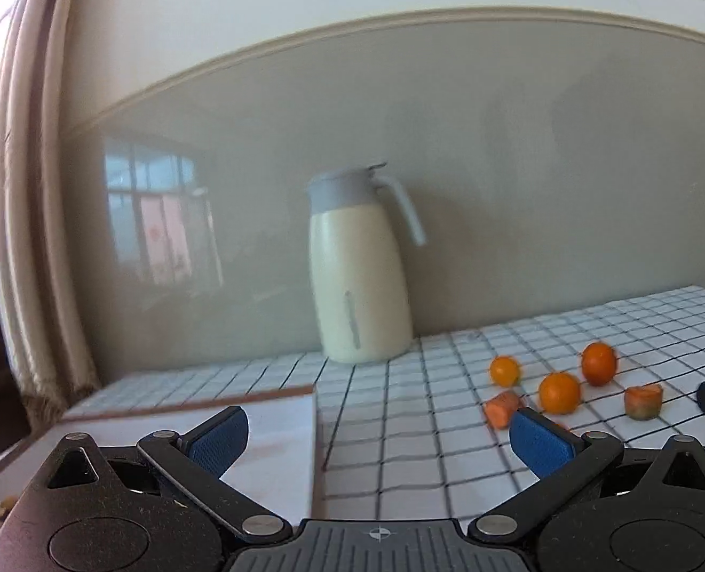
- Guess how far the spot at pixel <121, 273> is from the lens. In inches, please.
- 27.9 inches.
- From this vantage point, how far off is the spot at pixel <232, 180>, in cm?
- 66.5 centimeters.
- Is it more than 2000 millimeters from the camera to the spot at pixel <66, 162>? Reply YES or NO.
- NO.
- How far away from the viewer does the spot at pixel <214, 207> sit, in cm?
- 67.3 centimeters.
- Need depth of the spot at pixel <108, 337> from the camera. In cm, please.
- 72.7 centimeters.
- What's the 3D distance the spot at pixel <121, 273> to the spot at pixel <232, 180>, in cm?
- 29.9 centimeters.
